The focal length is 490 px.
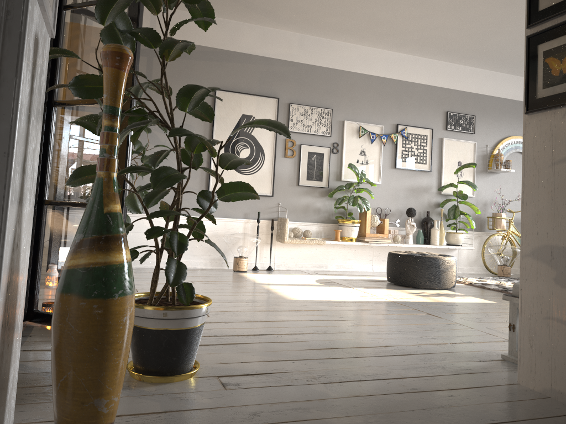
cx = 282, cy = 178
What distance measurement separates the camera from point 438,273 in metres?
4.96

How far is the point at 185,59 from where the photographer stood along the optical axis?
574 centimetres

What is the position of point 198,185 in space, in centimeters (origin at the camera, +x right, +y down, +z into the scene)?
(-99, 8, 571)

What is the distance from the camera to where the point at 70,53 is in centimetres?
206

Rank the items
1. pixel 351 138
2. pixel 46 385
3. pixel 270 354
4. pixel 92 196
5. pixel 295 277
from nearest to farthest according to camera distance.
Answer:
pixel 92 196, pixel 46 385, pixel 270 354, pixel 295 277, pixel 351 138

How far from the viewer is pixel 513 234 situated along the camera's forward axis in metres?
7.03

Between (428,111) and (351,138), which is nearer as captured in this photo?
(351,138)

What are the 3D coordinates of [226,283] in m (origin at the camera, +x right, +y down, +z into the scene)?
(-0.53, 0.98, 4.58)

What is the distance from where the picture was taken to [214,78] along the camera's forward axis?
19.2 ft

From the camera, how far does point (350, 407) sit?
1.73m

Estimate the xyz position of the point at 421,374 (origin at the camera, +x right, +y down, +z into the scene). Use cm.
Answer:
(61, 87, 216)

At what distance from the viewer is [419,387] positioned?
6.50ft

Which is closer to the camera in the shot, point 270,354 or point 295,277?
point 270,354

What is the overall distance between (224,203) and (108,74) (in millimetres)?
4466

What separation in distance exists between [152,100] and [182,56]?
3920mm

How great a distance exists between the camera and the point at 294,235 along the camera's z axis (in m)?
5.97

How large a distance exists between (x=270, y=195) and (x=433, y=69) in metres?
3.05

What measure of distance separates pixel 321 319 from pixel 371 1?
11.6 feet

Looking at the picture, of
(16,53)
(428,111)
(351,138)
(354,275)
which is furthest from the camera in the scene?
(428,111)

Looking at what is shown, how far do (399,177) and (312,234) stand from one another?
1.49 m

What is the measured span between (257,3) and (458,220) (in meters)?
4.06

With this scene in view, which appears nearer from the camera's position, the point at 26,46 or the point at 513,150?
the point at 26,46

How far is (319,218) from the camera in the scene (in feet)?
20.4
